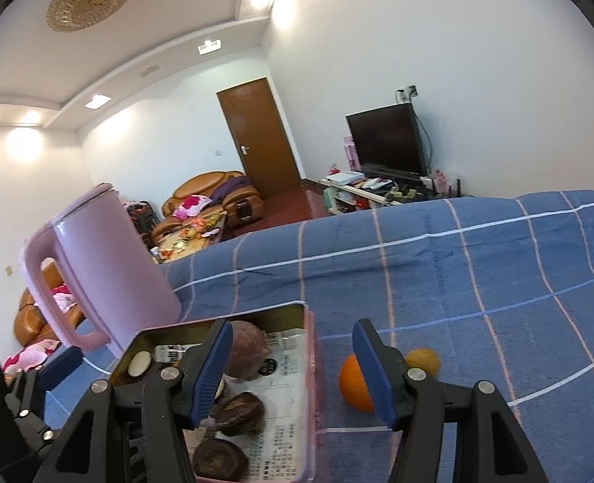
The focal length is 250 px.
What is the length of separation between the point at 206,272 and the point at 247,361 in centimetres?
18.8

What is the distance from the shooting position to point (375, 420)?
13.3cm

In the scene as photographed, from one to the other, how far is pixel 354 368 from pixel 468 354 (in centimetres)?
9.6

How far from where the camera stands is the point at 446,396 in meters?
0.062

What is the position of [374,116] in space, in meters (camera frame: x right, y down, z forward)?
(0.523, -0.851, 1.508)

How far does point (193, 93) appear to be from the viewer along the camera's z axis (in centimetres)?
341.2

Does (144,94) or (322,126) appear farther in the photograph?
(144,94)

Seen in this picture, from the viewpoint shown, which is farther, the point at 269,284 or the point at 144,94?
the point at 144,94

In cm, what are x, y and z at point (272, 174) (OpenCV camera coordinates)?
(-41.1, -113.6, 416.7)

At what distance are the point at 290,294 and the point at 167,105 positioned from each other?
14.379ft

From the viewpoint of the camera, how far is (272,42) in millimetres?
2920

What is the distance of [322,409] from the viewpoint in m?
0.140

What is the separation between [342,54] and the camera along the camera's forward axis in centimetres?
168.9

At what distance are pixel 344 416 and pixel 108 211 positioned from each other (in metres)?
0.323

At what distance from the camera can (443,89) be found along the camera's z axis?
3.328ft

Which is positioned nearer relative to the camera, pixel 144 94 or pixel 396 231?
pixel 396 231

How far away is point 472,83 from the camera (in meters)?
0.818

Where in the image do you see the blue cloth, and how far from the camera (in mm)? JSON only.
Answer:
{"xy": [474, 271], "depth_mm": 203}

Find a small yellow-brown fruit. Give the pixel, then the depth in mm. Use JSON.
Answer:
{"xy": [424, 359], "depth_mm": 143}
